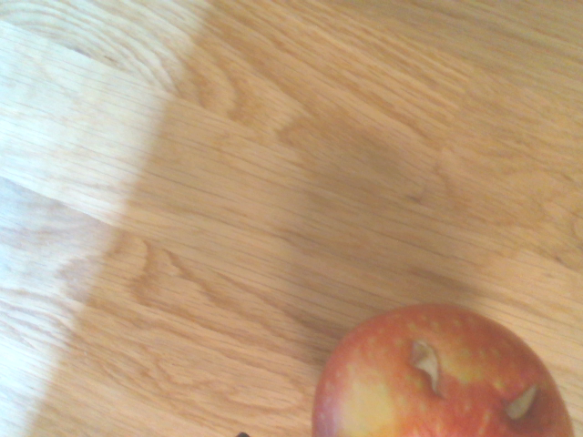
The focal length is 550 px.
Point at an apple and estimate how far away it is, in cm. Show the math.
Pixel: (443, 378)
Opposite edges: (322, 370), (547, 370)
Size in the image = 547 - 322 = 225 px
Actual size ≈ 6.0 cm
Distance = focal length * actual size / size in the image = 550 * 6.0 / 225 = 14.7 cm
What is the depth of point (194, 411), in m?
0.20
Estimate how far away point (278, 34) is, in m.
0.20
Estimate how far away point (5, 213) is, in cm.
19.9
